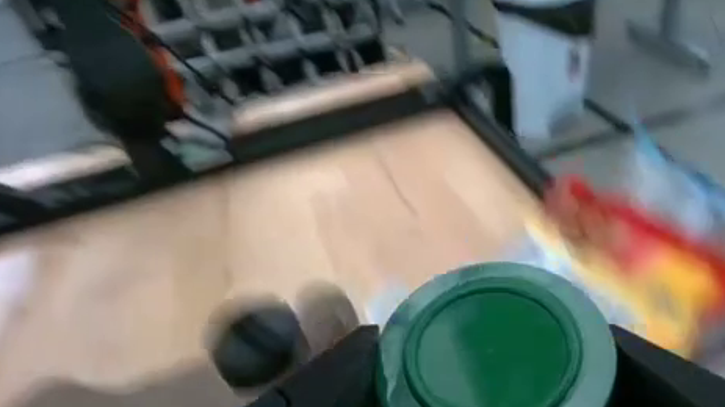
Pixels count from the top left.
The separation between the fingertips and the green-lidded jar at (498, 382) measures 2.0 centimeters.
